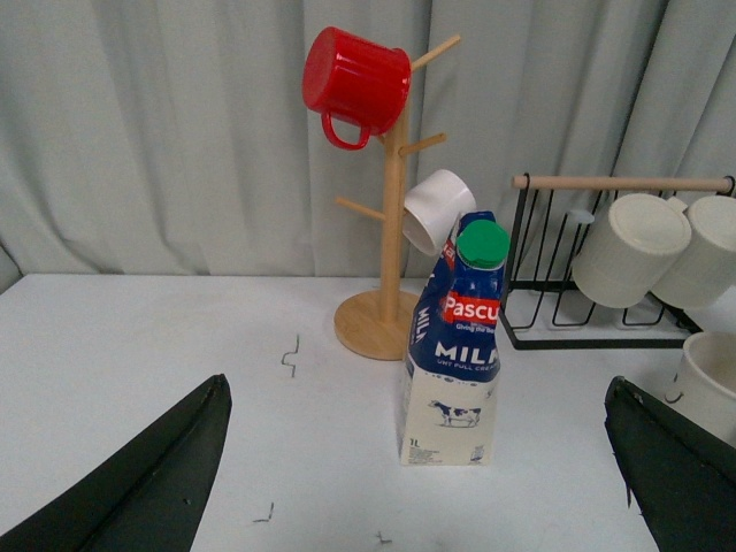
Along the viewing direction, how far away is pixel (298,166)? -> 53.0 cm
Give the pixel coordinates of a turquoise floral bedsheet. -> I can't answer that: there isn't a turquoise floral bedsheet in the photo.
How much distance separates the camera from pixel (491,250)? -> 28.4 cm
